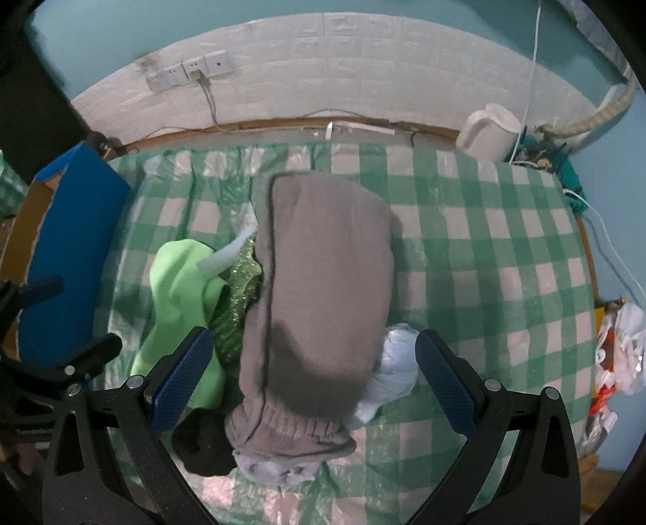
> In this image, which is closer: pixel (290, 318) or pixel (467, 258)?
pixel (290, 318)
> In this image, which is closer: pixel (221, 309) or pixel (167, 410)?
pixel (167, 410)
> In this image, which is closer: pixel (296, 447) or pixel (470, 357)?
pixel (296, 447)
